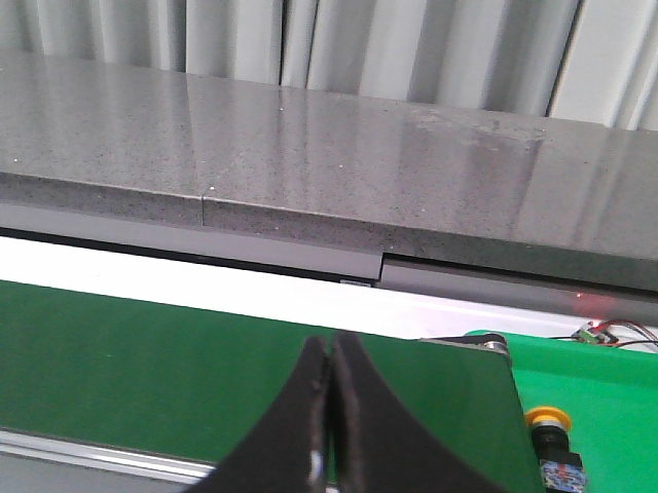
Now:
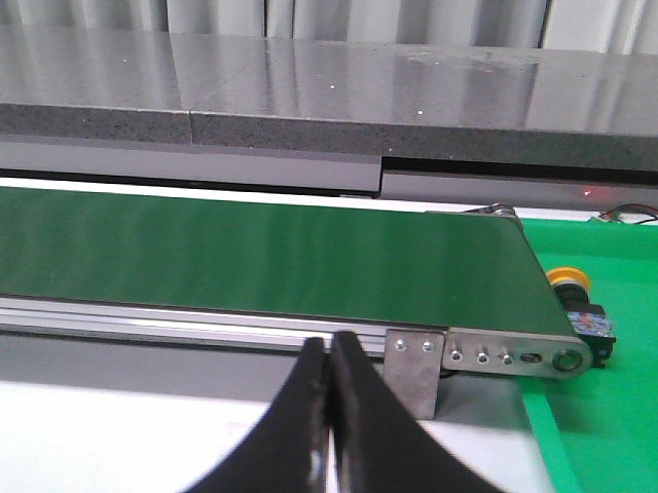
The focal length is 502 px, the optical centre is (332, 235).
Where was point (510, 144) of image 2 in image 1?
[507, 252]
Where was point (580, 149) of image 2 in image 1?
[574, 263]
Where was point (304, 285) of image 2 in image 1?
hidden
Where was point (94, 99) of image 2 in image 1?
[110, 173]
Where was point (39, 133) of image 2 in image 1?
[56, 204]
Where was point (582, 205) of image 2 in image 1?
[574, 310]
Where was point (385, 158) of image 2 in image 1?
[386, 254]
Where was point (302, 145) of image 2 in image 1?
[308, 236]
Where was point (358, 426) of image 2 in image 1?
on the gripper
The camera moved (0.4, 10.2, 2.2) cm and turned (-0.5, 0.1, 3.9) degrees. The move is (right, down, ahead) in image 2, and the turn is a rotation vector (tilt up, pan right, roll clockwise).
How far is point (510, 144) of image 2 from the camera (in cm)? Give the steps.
Match in image 1: (507, 252)
Lens distortion: small
Corrected for the turn = (507, 252) rotated by (0.5, -0.1, -3.9) degrees = (507, 236)
Shift in y = 236 - 144 = 92 px
Pixels from centre = 236 - 235 = 1 px
Depth = (focal length * move down - pixels from centre * move ahead) / shift = (502 * 10.2 - 1 * 2.2) / 92 = (5120.4 - 2.2) / 92 = 5118.2 / 92 = 55.6 cm
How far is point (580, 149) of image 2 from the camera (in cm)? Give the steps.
Match in image 1: (574, 263)
Lens distortion: small
Corrected for the turn = (574, 263) rotated by (0.5, -0.1, -3.9) degrees = (574, 242)
Shift in y = 242 - 149 = 93 px
Pixels from centre = 242 - 235 = 7 px
Depth = (focal length * move down - pixels from centre * move ahead) / shift = (502 * 10.2 - 7 * 2.2) / 93 = (5120.4 - 15.4) / 93 = 5105 / 93 = 54.9 cm
